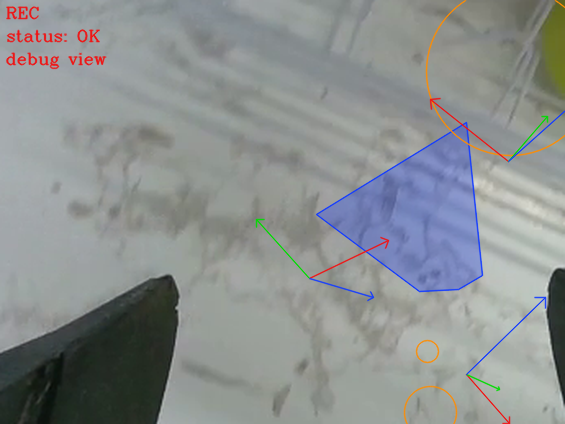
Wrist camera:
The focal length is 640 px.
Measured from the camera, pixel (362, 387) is 35.3 centimeters away.
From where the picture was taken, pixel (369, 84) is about 37.2 centimeters away.
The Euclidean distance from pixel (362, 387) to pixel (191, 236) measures 12.7 centimeters.
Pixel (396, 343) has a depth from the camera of 35.4 centimeters.
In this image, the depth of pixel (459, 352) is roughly 35.2 centimeters.
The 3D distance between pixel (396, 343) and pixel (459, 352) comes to 3.6 centimeters.
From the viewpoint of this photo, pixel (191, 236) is 36.8 centimeters away.
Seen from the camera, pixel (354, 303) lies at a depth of 35.8 centimeters.
